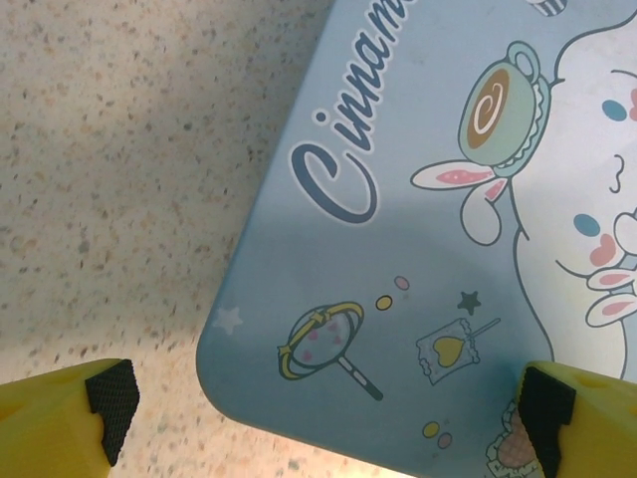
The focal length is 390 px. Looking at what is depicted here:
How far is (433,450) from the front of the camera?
0.088m

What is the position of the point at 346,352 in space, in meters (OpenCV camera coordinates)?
(0.006, 0.025, 0.086)

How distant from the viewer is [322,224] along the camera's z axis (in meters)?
0.088

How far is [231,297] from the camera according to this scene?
0.084m

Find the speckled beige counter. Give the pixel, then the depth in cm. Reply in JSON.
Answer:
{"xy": [120, 149], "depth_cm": 15.5}

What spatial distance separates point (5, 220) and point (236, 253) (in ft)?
0.385

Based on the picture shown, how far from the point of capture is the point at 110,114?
6.16 inches

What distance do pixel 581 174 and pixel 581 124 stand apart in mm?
14

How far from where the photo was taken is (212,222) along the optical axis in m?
0.158

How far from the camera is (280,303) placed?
0.278 feet

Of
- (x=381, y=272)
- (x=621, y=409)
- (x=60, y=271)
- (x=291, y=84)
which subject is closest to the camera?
(x=621, y=409)

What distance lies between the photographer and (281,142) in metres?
0.089

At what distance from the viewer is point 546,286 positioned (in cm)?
9.6

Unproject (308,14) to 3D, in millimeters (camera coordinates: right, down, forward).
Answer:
(-5, -103, 177)

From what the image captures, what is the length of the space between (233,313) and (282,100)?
0.116m

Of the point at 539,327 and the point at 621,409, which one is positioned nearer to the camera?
the point at 621,409

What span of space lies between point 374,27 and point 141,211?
111 mm

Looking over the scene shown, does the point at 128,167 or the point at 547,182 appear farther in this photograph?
the point at 128,167
